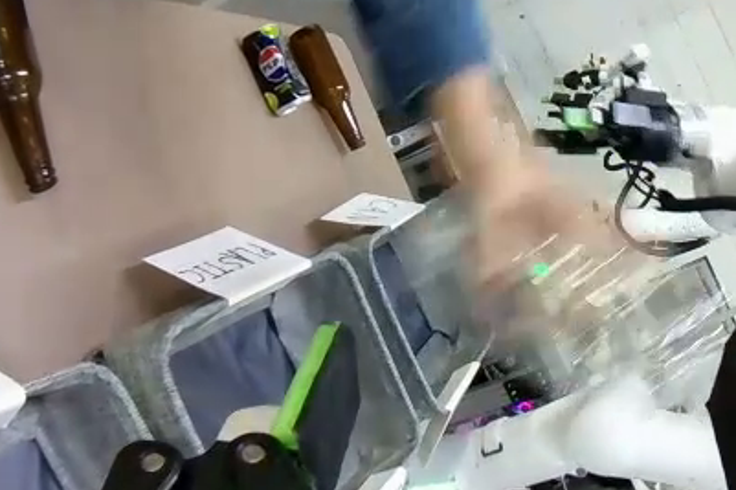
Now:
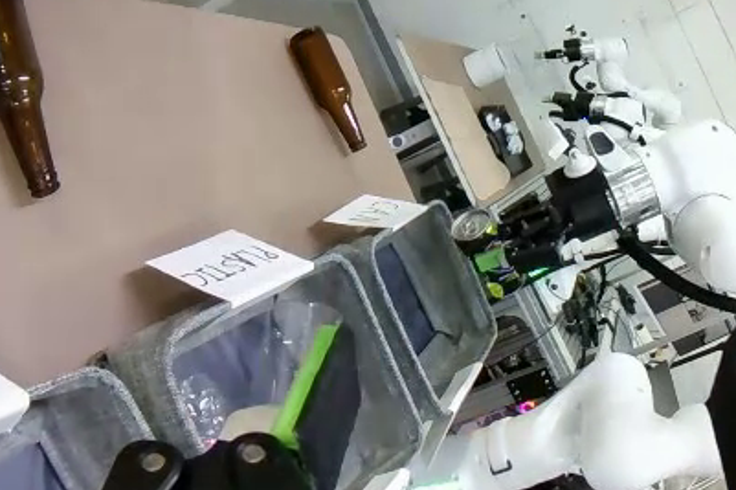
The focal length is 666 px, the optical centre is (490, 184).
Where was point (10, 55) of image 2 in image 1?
[9, 50]
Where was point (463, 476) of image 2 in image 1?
[460, 476]
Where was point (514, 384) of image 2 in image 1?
[511, 384]
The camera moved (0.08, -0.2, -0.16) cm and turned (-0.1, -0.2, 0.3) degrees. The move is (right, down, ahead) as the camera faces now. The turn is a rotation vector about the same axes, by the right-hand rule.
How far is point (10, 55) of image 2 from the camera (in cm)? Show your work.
Same point in image 1: (9, 50)
Lens distortion: too large to triangulate
Depth by eye ≈ 41.5 cm
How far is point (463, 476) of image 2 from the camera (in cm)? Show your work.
Same point in image 1: (460, 476)
Lens distortion: too large to triangulate
Depth by eye ≈ 93.5 cm
